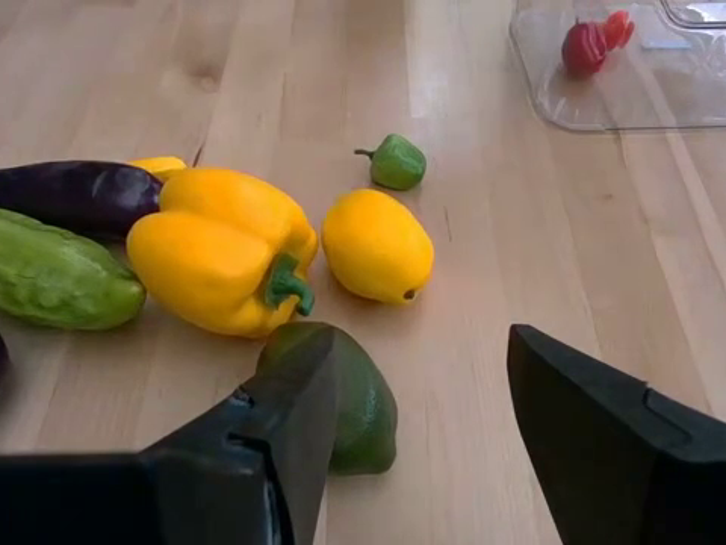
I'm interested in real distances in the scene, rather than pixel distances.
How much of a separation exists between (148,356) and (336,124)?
19.6 centimetres

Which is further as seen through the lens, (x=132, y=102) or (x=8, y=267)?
(x=132, y=102)

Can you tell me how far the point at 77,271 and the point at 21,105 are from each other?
213mm

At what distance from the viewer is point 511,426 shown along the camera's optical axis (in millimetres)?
235

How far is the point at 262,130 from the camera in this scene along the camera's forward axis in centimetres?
34.5

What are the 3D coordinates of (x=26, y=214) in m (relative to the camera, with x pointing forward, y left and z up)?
(0.272, 0.186, 0.032)

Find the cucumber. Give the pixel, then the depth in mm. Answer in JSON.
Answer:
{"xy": [29, 268], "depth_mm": 233}

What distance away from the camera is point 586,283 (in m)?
0.275

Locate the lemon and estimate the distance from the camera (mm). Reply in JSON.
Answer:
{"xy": [375, 244], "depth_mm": 241}

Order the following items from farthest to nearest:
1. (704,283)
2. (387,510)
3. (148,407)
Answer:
(704,283) → (148,407) → (387,510)

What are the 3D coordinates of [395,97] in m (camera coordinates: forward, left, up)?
(0.361, -0.024, 0.129)

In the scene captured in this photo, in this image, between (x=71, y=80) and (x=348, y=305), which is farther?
(x=71, y=80)

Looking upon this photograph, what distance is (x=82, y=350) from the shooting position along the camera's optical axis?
259mm

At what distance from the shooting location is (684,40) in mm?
393

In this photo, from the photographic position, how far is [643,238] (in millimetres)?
291

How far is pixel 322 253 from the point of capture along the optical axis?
28.9cm

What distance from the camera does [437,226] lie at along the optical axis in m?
0.298

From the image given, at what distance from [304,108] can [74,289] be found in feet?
0.659

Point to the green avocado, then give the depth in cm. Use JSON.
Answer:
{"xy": [357, 397], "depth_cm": 19.7}

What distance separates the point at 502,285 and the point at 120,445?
0.213 meters
